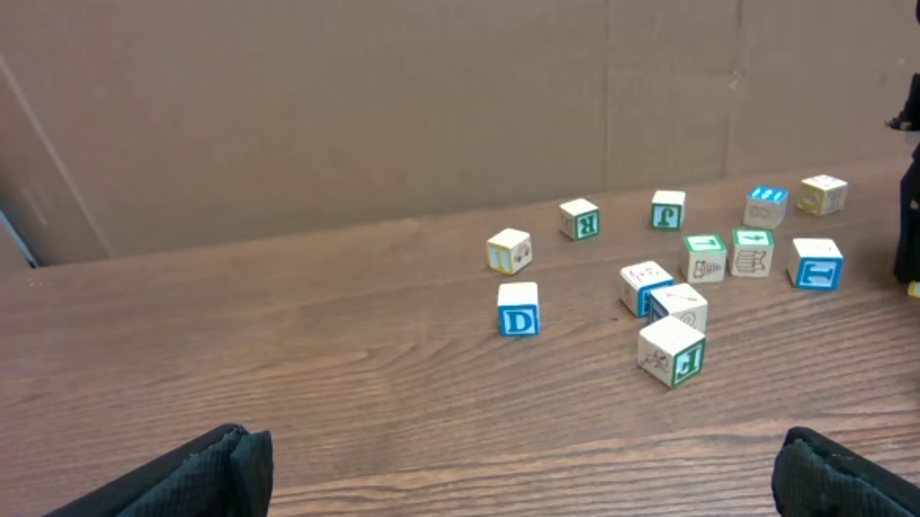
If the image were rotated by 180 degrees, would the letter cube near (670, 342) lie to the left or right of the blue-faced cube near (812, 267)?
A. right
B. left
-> A
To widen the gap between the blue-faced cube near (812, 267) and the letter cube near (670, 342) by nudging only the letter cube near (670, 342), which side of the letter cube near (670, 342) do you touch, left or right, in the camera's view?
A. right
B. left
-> A
